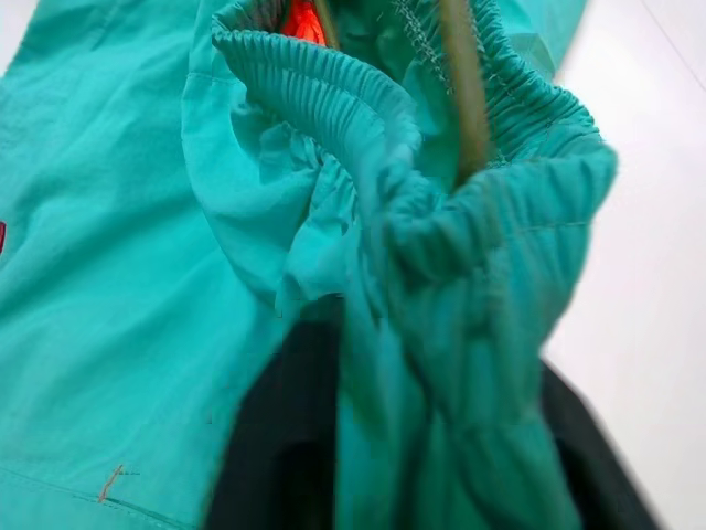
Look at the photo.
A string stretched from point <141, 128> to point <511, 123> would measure 12.2 cm.
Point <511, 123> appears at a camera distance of 9.0 cm.
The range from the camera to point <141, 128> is 15.0 cm.
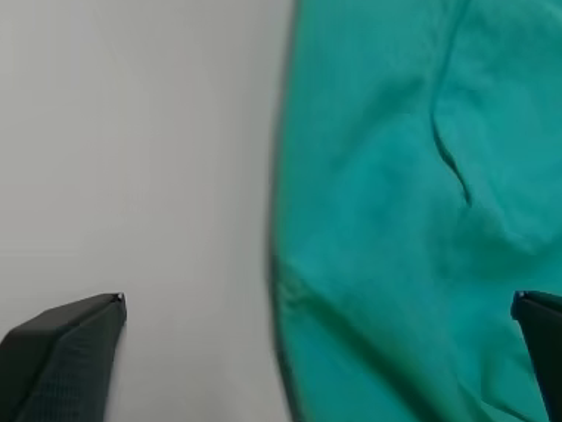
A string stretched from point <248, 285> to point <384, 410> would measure 3.6 cm.
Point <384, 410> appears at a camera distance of 10.8 cm.
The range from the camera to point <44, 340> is 7.2 cm.
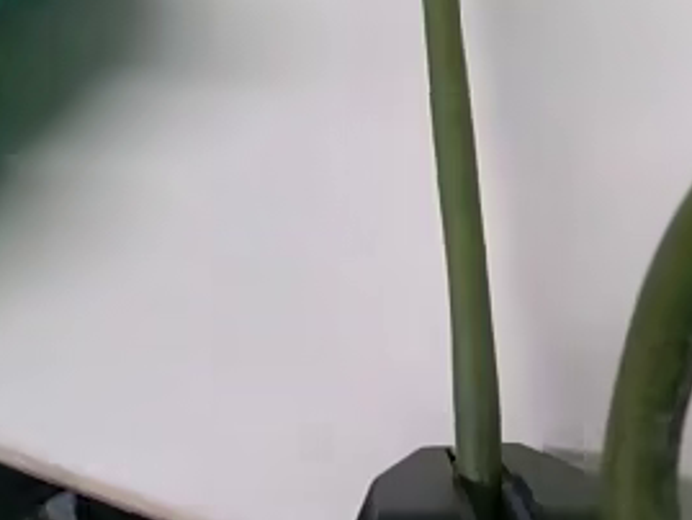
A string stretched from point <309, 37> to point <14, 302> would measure 6.0 cm.
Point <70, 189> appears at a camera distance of 15.1 cm.
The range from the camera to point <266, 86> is 13.8 cm.
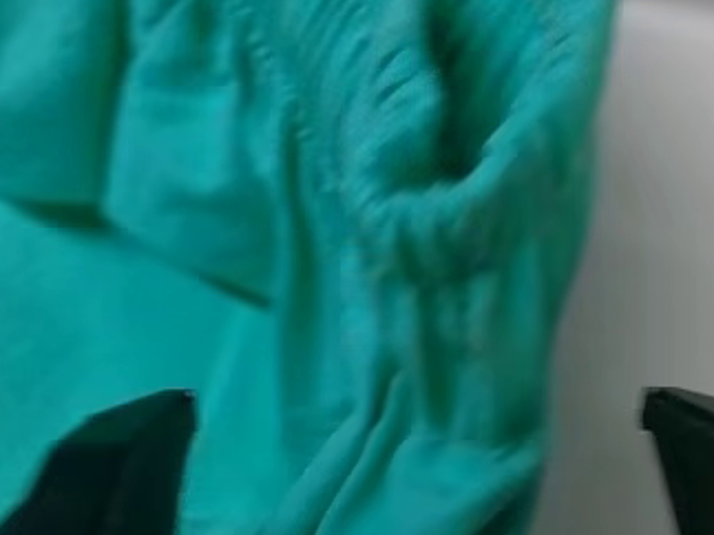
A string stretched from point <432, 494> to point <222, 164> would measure 6.7 cm.
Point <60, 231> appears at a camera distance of 14.7 cm.
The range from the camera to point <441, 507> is 7.5 cm.
